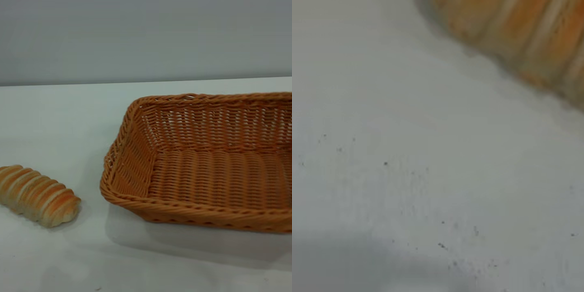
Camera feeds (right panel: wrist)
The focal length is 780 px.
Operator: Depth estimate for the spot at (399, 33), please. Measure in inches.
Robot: The spot at (399, 33) sits about 12.4 in away.
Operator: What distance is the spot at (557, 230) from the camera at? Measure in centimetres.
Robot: Around 30.6 cm.
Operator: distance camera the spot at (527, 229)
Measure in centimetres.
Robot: 30.4 cm or so.
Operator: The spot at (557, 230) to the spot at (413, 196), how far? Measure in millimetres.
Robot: roughly 59 mm
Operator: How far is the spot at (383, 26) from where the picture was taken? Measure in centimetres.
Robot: Its depth is about 31.4 cm.
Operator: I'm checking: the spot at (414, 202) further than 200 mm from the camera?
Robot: yes
